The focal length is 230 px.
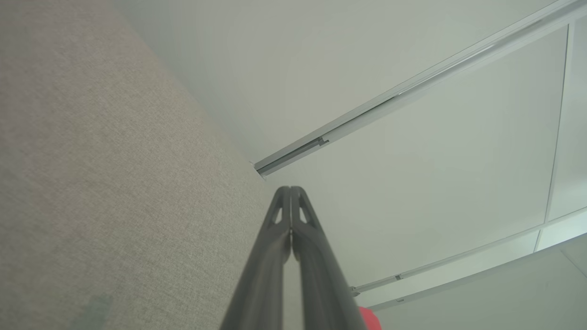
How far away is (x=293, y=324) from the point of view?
0.314 m

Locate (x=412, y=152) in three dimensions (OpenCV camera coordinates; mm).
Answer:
(430, -45, 831)

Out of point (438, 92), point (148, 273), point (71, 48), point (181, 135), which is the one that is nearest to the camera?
point (148, 273)

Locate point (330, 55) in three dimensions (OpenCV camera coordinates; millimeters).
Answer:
(102, -299, 637)

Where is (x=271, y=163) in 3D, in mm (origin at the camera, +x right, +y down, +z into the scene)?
(-78, -7, 830)

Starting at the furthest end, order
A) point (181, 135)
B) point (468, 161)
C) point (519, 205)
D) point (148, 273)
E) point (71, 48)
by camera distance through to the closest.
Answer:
point (519, 205) → point (468, 161) → point (181, 135) → point (71, 48) → point (148, 273)

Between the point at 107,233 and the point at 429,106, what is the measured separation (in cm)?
84.6

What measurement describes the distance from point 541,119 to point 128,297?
1212 mm

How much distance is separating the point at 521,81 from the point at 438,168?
1.208ft

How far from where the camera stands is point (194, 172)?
277 mm

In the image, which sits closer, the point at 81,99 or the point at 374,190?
the point at 81,99

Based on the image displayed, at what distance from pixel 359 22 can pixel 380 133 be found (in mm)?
342

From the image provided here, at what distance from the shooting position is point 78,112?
184 mm

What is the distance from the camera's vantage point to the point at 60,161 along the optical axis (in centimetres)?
15.6

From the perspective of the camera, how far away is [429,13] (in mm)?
596

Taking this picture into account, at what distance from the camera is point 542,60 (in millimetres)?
673

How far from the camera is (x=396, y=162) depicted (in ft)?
2.790

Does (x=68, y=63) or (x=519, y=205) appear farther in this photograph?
(x=519, y=205)

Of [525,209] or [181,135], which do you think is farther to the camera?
[525,209]

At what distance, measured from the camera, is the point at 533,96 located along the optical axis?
73.6 cm

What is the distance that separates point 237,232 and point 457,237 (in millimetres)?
1242

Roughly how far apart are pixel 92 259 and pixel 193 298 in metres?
0.090

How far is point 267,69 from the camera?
2.115 feet
